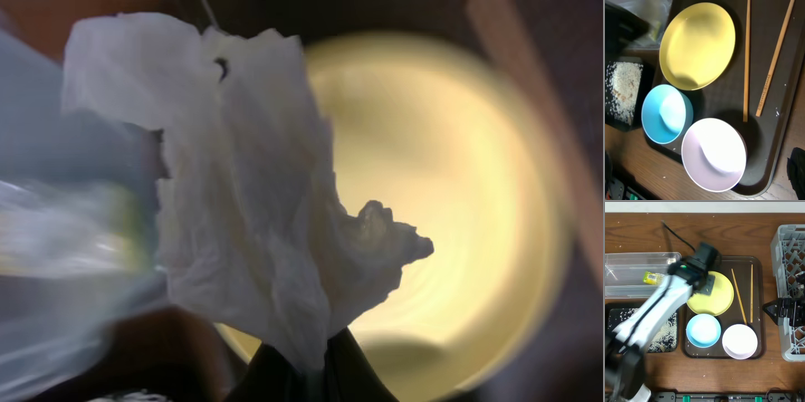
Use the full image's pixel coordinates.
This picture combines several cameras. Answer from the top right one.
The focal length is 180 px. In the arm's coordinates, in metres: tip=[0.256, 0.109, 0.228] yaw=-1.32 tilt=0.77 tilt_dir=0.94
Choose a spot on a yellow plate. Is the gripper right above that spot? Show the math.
Yellow plate: at (698, 45)
Where the gripper would land: (773, 137)
Offset right in the picture ≈ -0.140 m
Offset up in the picture ≈ 0.188 m
Picture right, in the arm's axes = (cos(yaw), sin(yaw)) = (cos(-1.32), sin(-1.32)) = (0.248, -0.969)
Picture up, in the arm's axes = (-sin(yaw), cos(yaw)) = (0.969, 0.248)
Move = offset right × picture right + offset up × picture up = -0.140 × (0.248, -0.969) + 0.188 × (0.969, 0.248) = (0.147, 0.182) m
Target = tip + move = (0.256, 0.109) + (0.147, 0.182) = (0.403, 0.291) m
Length of the move = √(0.147² + 0.182²) = 0.234 m
Lined up (within 0.02 m)? 0.234 ≥ 0.02, so no
